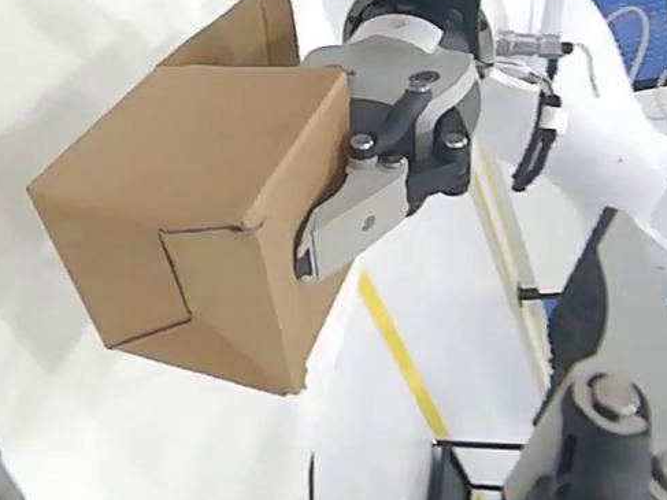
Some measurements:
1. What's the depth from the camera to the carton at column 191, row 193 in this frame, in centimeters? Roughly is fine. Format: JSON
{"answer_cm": 19}
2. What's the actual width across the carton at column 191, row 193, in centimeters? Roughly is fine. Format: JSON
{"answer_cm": 11}
